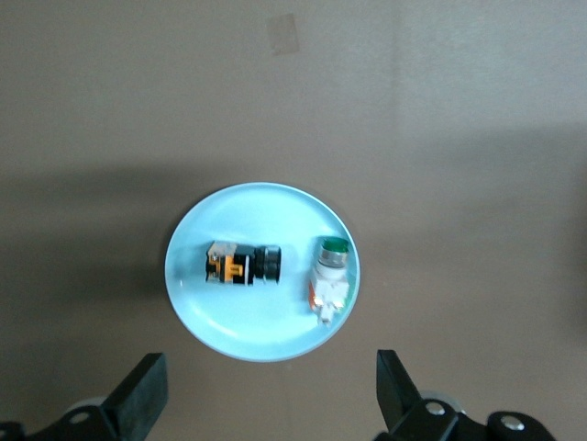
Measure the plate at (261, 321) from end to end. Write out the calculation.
True size ≈ 18.6 cm
Edge pixels: (165, 272), (359, 272)
Size in pixels = 359 − 165 = 194 px
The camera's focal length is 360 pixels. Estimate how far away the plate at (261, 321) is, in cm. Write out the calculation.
Depth = focal length × true size / size in pixels = 360 × 18.6 / 194 = 34.5 cm
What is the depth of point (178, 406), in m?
0.399
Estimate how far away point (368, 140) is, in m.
0.323
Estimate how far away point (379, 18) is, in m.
0.294
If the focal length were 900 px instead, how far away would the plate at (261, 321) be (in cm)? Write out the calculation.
Depth = focal length × true size / size in pixels = 900 × 18.6 / 194 = 86.3 cm
